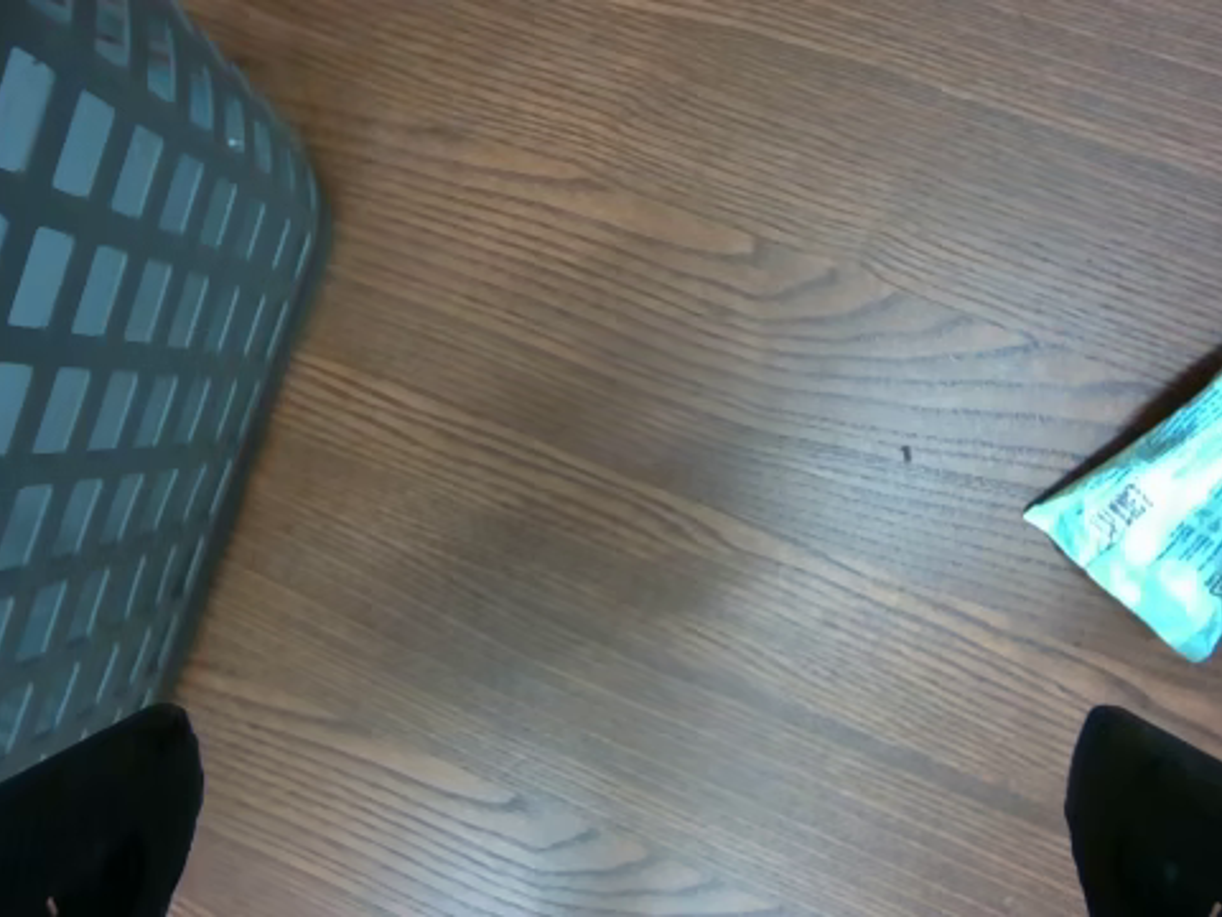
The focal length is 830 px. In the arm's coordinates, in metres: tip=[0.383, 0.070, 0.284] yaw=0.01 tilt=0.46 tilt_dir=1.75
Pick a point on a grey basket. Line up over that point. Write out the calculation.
Grey basket: pixel (64, 215)
Where the gripper would land: (670, 530)
Gap right in the image ~ -0.157 m
Gap up in the image ~ 0.098 m
Image right, in the arm's axes = (cos(yaw), sin(yaw)) = (cos(0.01), sin(0.01)) = (1.000, 0.010)
Image up, in the arm's axes = (-sin(yaw), cos(yaw)) = (-0.010, 1.000)
Move = gap right * image right + gap up * image up = -0.157 * (1.000, 0.010) + 0.098 * (-0.010, 1.000) = (-0.158, 0.096) m
Goal = tip + move = (0.383, 0.070) + (-0.158, 0.096) = (0.225, 0.166) m
Length of the move = sqrt((-0.158)**2 + 0.096**2) = 0.185 m
Already lined up (within 0.02 m)? 0.185 >= 0.02, so no
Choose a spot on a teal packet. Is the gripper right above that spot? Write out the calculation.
Teal packet: pixel (1167, 520)
Where the gripper would land: (670, 530)
Gap right in the image ~ 0.206 m
Gap up in the image ~ 0.010 m
Image right, in the arm's axes = (cos(yaw), sin(yaw)) = (cos(0.01), sin(0.01)) = (1.000, 0.010)
Image up, in the arm's axes = (-sin(yaw), cos(yaw)) = (-0.010, 1.000)
Move = gap right * image right + gap up * image up = 0.206 * (1.000, 0.010) + 0.010 * (-0.010, 1.000) = (0.206, 0.012) m
Goal = tip + move = (0.383, 0.070) + (0.206, 0.012) = (0.589, 0.082) m
Length of the move = sqrt(0.206**2 + 0.012**2) = 0.206 m
Lined up (within 0.02 m)? 0.206 >= 0.02, so no
